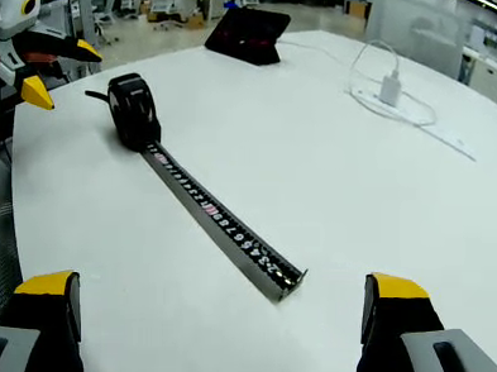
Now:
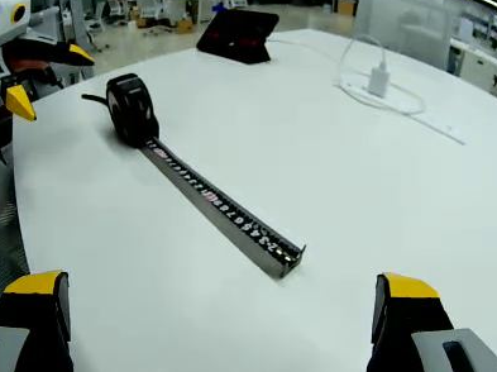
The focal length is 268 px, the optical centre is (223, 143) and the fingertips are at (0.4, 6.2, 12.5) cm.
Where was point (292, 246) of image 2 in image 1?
[293, 268]
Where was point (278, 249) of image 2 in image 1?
[278, 271]
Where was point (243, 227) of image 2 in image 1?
[242, 244]
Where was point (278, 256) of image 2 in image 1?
[278, 278]
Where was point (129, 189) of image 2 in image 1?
[128, 192]
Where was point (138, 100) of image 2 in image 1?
[139, 102]
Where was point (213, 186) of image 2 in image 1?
[213, 198]
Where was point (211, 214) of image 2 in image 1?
[210, 228]
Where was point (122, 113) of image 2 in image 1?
[122, 114]
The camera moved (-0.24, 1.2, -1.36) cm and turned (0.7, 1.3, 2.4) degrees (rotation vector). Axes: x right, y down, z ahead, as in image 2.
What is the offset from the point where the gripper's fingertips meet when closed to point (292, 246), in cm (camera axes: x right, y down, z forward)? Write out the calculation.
Same point in image 1: (293, 268)
Lens distortion: too large to triangulate
Depth ≈ 19.5 cm
Right of the camera ≈ 5.5 cm
Down from the camera ≈ 8.1 cm
From the fingertips = (right, down, depth) - fingertips = (5.5, 8.1, 19.5) - (0.4, 6.2, 12.5) = (5.1, 1.9, 7.0) cm
Between the fingers? no
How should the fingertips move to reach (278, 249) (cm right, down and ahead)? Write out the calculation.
Same point in image 1: (278, 271)
Lens distortion: too large to triangulate
Depth ≈ 19.4 cm
Right of the camera ≈ 4.3 cm
Down from the camera ≈ 8.3 cm
From the fingertips = (right, down, depth) - fingertips = (4.3, 8.3, 19.4) - (0.4, 6.2, 12.5) = (3.9, 2.1, 6.9) cm
Between the fingers? no
